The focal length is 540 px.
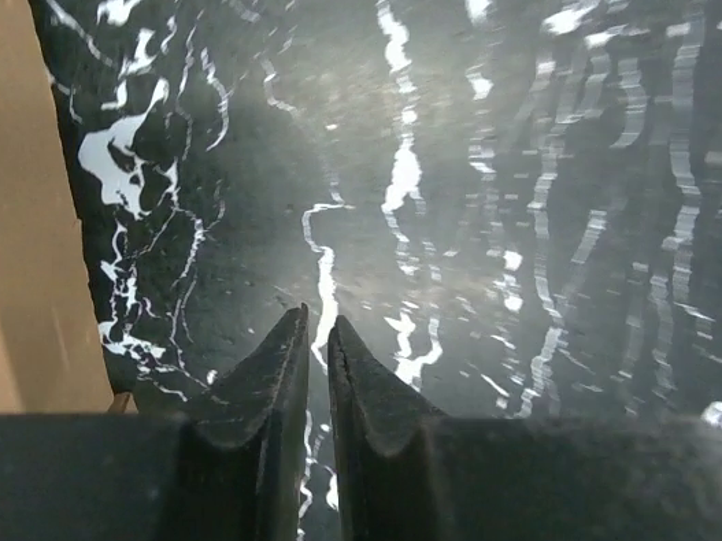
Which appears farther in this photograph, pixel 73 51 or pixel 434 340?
pixel 434 340

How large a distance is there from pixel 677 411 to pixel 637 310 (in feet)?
0.23

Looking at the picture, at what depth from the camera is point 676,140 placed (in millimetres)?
265

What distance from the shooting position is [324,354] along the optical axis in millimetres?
259

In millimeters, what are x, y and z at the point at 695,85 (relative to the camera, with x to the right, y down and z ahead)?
(157, -87, 260)

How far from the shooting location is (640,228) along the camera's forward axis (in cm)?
27.4

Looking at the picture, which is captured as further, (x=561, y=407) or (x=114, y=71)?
(x=561, y=407)

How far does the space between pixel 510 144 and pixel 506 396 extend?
0.13 meters

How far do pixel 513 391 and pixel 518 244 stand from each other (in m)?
0.08

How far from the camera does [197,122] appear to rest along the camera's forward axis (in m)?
0.22

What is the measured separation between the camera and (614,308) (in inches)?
11.15

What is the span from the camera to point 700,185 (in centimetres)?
27.4

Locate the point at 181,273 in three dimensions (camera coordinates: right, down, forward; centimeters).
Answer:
(-8.0, 0.1, 23.6)

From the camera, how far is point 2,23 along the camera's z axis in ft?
0.49

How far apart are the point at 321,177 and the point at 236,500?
7.74 inches

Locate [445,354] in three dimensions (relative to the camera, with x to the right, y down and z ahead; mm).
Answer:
(42, 41, 271)

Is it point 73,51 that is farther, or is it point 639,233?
point 639,233

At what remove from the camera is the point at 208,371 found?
25.0 cm

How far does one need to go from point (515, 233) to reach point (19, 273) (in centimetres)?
20.7

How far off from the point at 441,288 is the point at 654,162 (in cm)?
11.9

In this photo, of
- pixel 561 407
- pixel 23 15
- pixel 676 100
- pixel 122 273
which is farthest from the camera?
pixel 561 407

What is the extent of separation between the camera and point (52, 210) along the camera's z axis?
17.4 cm

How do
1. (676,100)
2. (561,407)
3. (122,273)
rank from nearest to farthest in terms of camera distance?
(122,273) < (676,100) < (561,407)
